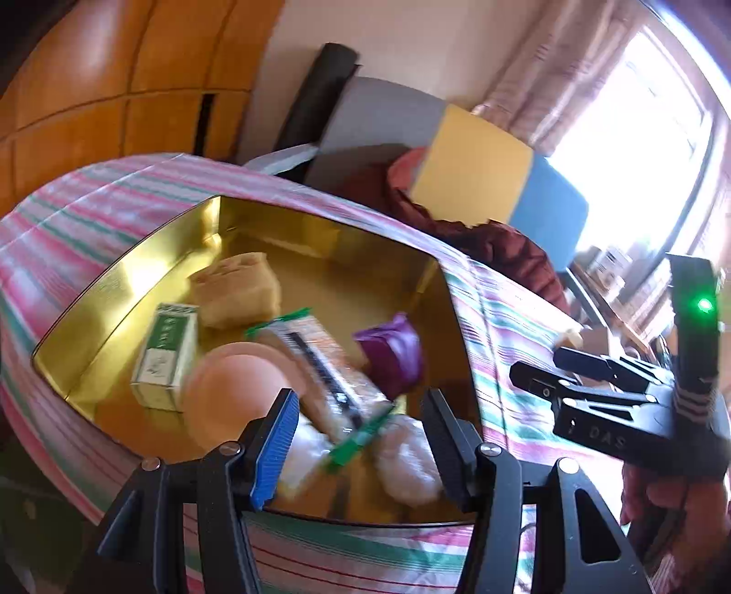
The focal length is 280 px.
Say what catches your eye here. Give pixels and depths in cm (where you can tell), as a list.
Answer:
- tan sponge-like block [238,292]: 18.9 cm
- clear crinkled bag [407,457]
- purple snack packet [393,352]: 19.1 cm
- shallow gold tin [137,269]: 17.9 cm

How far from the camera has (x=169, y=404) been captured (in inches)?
5.36

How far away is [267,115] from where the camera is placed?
3.373 feet

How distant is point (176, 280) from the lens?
225mm

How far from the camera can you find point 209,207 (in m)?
0.267

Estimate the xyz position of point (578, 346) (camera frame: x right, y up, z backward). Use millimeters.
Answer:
(350, -43, -346)

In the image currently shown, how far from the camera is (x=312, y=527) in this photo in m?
0.125

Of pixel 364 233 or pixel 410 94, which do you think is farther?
pixel 410 94

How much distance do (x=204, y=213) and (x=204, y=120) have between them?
92.9 centimetres

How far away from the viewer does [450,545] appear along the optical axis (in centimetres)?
13.0

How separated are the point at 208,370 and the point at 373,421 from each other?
0.104m

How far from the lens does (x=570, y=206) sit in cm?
84.9

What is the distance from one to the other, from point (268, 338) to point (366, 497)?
4.71 inches

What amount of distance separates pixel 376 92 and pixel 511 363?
3.278 ft

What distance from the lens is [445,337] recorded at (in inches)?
9.35

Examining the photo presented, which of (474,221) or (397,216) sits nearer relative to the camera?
(397,216)

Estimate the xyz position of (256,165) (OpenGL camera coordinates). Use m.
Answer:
(-0.252, 0.378, -0.583)

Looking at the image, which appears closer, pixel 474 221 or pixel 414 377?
pixel 414 377
